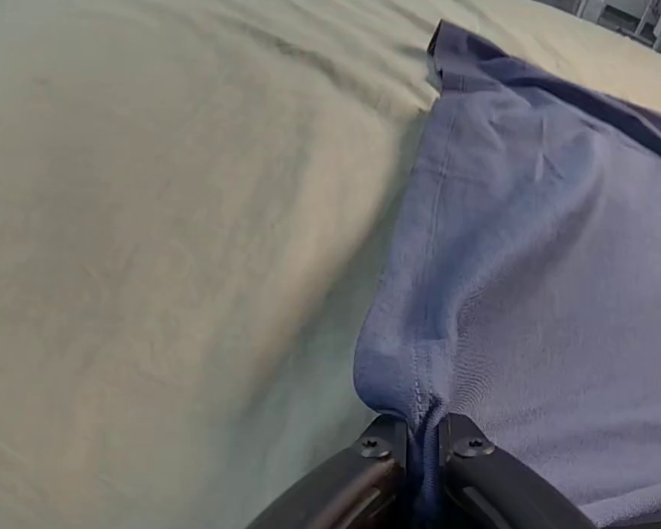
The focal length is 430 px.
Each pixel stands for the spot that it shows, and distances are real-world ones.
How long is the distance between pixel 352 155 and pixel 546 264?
12.3cm

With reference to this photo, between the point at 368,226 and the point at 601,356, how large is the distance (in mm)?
126

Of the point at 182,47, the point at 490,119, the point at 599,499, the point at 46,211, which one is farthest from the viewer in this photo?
the point at 182,47

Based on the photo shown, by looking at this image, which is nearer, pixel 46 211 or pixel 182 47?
pixel 46 211

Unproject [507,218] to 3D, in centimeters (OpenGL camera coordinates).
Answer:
(8.9, 2.3, -20.4)

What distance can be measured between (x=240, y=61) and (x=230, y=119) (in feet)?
0.292

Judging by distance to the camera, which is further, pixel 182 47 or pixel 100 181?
pixel 182 47

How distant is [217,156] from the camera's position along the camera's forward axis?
231 mm

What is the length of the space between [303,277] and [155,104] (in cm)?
17.1

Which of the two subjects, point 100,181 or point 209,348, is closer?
point 209,348

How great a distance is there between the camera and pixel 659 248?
21.6cm

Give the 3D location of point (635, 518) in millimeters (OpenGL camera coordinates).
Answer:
(105, -98, -114)

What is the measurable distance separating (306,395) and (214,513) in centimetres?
5.3

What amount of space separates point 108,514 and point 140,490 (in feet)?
0.048

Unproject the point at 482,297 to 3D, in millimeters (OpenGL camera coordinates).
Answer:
(62, -14, -170)

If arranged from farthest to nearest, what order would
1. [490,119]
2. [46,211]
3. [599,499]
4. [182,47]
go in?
1. [182,47]
2. [490,119]
3. [46,211]
4. [599,499]

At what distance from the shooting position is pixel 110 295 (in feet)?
0.559

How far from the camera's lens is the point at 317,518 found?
68 mm

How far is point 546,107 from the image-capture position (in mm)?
311

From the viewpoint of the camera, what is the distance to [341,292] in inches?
7.15

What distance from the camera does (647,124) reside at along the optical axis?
1.035 ft

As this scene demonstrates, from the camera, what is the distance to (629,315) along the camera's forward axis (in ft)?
0.592

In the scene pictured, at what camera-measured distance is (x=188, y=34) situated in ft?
1.132
